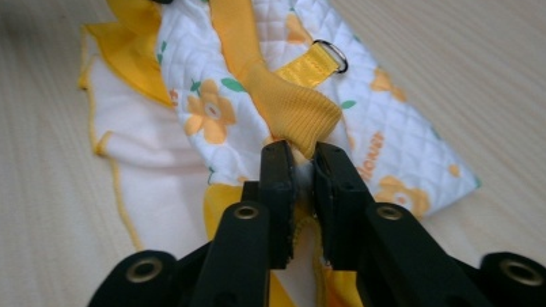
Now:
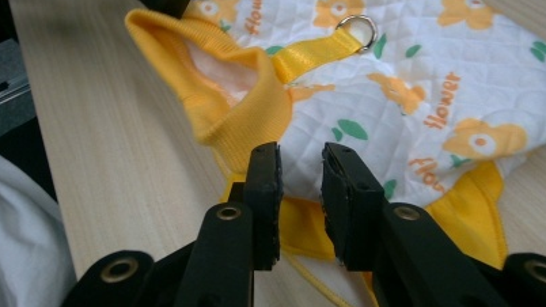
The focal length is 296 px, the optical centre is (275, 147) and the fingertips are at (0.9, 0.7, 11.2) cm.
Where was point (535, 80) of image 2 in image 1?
[434, 154]
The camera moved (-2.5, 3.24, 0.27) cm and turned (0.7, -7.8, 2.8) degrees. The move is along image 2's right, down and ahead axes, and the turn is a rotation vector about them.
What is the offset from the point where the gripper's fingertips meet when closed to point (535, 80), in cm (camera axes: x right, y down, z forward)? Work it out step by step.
In image 1: (434, 154)
Lens distortion: small
Corrected for the turn = (434, 154) rotated by (-0.7, 7.8, -2.8) degrees = (491, 149)
Shift in y = 149 - 80 = 69 px
Pixels from centre = 149 - 147 = 2 px
Depth = (focal length × move down - pixels from centre × move ahead) / shift = (296 × 3.24 - 2 × 0.27) / 69 = (959.04 - 0.54) / 69 = 958.5 / 69 = 13.9 cm
Right of the camera ≈ 12.4 cm
Down from the camera ≈ -3.2 cm
Offset = (right, down, depth) - fingertips = (12.4, -3.2, 13.9) - (0.9, 0.7, 11.2) = (11.5, -3.9, 2.7) cm
Between the fingers? no
